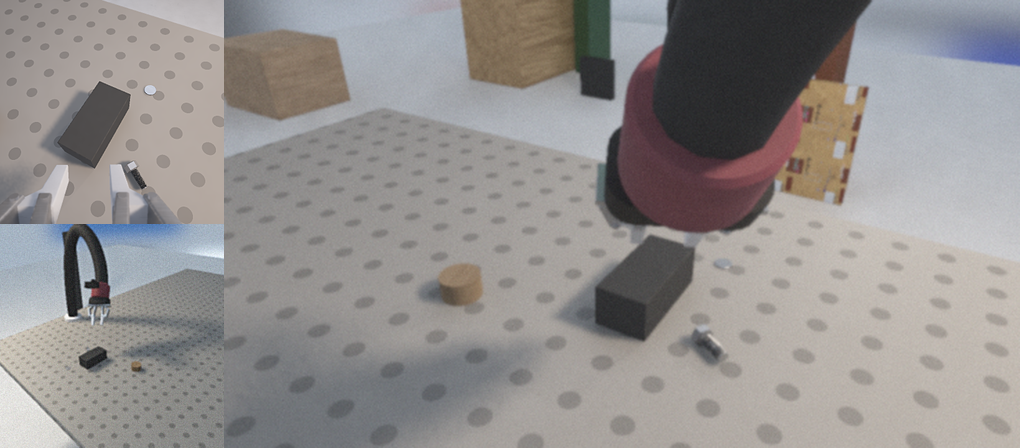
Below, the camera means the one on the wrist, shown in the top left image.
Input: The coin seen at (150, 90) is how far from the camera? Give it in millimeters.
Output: 305 mm
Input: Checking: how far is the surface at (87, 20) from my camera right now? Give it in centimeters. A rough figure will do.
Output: 39 cm
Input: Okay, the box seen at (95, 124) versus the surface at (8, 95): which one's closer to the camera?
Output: The box seen at (95, 124)
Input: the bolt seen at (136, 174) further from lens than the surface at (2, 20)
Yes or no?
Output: No
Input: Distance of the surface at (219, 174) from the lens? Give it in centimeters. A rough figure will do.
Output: 25 cm
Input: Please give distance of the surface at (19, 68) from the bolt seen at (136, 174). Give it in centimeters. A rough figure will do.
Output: 26 cm
